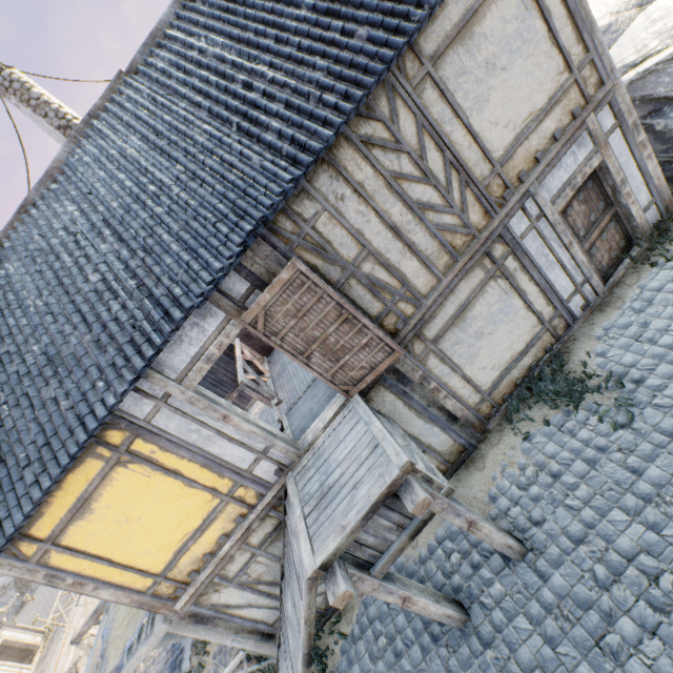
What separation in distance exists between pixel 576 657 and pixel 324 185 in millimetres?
6794

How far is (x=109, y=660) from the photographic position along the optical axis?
20.8 feet

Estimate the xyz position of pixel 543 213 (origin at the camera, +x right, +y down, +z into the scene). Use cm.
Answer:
(349, -207, 568)

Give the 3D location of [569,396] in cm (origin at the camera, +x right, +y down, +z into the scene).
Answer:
(414, 107, 598)

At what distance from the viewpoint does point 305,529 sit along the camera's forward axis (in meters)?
4.50

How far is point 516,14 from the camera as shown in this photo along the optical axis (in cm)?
465

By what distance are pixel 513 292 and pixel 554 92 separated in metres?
3.09

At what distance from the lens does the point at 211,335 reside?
4.69 m

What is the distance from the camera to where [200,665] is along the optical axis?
29.1ft

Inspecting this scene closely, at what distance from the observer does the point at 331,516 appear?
14.2 ft

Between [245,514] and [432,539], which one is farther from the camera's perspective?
[432,539]

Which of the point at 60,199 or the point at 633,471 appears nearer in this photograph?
the point at 633,471

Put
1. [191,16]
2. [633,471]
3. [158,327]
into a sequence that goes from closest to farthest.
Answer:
[158,327] < [633,471] < [191,16]

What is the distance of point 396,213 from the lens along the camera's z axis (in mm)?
4980

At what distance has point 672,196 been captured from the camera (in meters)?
6.60

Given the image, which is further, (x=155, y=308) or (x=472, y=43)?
(x=472, y=43)

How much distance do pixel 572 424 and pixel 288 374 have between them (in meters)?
5.91

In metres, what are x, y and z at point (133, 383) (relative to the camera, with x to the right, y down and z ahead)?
(-2.43, 0.56, 4.02)

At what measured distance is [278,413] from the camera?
7.52m

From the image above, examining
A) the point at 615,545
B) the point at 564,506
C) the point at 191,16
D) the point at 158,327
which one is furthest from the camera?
the point at 191,16

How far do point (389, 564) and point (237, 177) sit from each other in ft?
17.4

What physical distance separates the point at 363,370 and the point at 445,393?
1.94 m

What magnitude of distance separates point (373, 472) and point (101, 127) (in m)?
6.99
